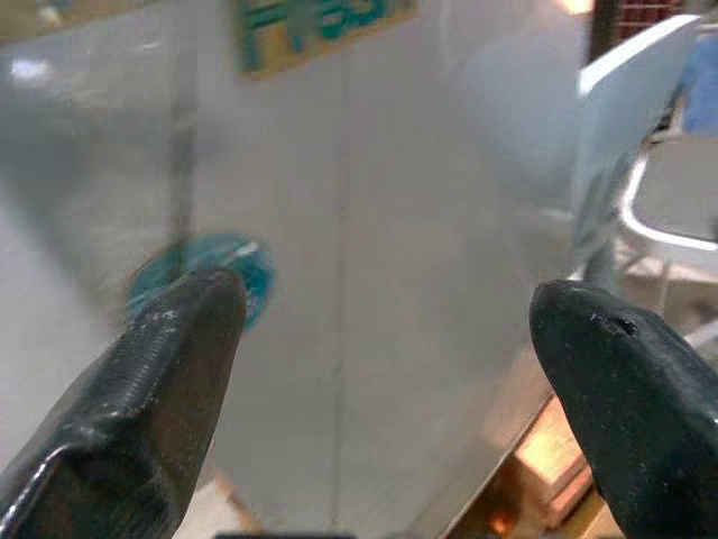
Guess how far the spot at [301, 100] is from the lens. Measure in mm. The depth is 217mm.
Guess how far the round blue sticker located at [256, 274] is from the lens. Measure in mm. The depth is 235mm.
Guess how far the spot at [191, 314] is from the lens. Measure in mm. The depth is 72mm.
Guess how far the spot at [85, 454] is from the lens. Measure in mm. The depth is 55mm.
Guess how far the spot at [120, 151] is from the lens. Measure in mm. The depth is 172mm.
